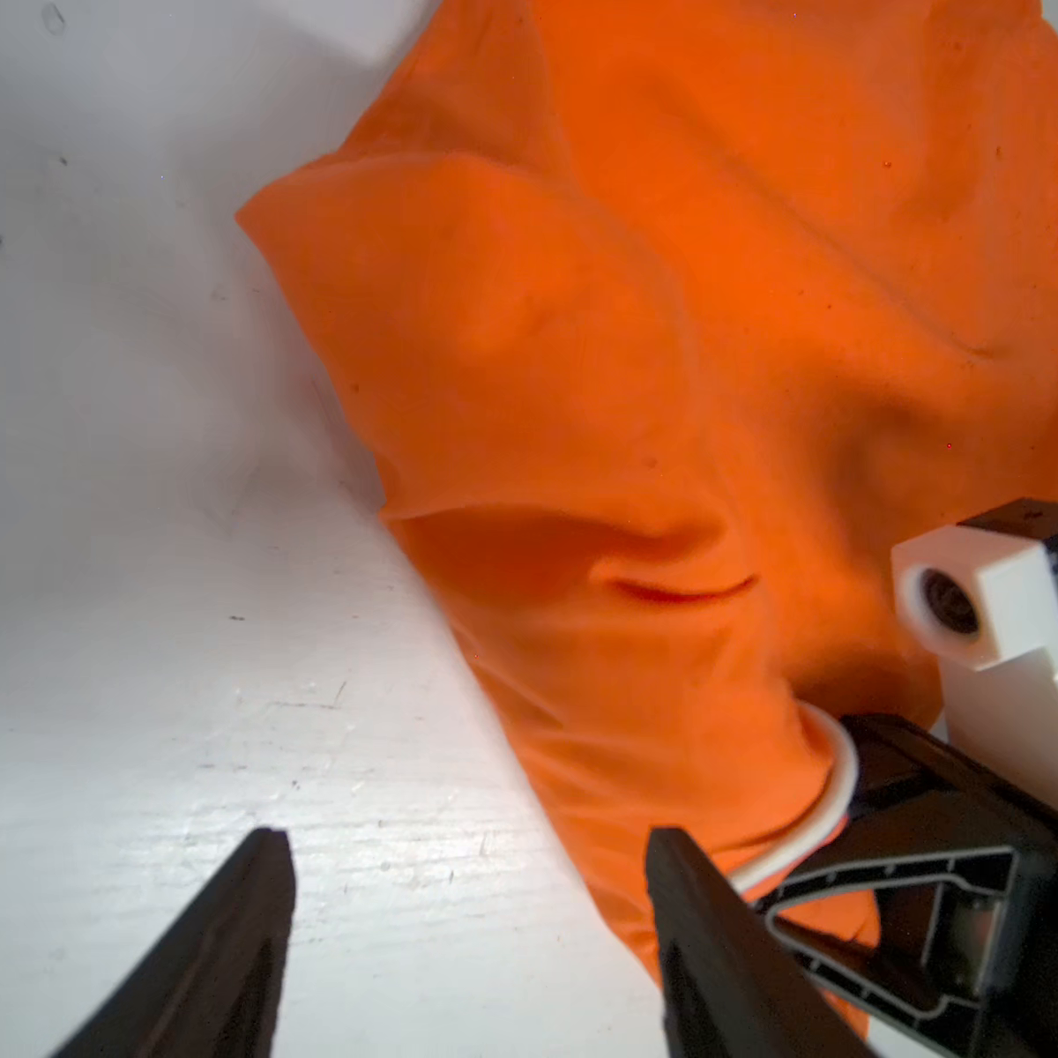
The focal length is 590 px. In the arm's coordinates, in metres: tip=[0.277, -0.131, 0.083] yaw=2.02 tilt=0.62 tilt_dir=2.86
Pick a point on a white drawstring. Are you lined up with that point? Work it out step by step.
White drawstring: pixel (831, 786)
Spot straight below the gripper: (362, 713)
Offset right in the image ≈ 0.108 m
Offset up in the image ≈ -0.017 m
Image right, in the arm's axes = (cos(yaw), sin(yaw)) = (cos(2.02), sin(2.02)) = (-0.434, 0.901)
Image up, in the arm's axes = (-sin(yaw), cos(yaw)) = (-0.901, -0.434)
Move = offset right * image right + offset up * image up = 0.108 * (-0.434, 0.901) + (-0.017) * (-0.901, -0.434) = (-0.032, 0.105) m
Goal = tip + move = (0.277, -0.131) + (-0.032, 0.105) = (0.245, -0.026) m
Distance to move = sqrt((-0.032)^2 + 0.105^2) = 0.110 m
Lined up (within 0.02 m)? 0.110 >= 0.02, so no
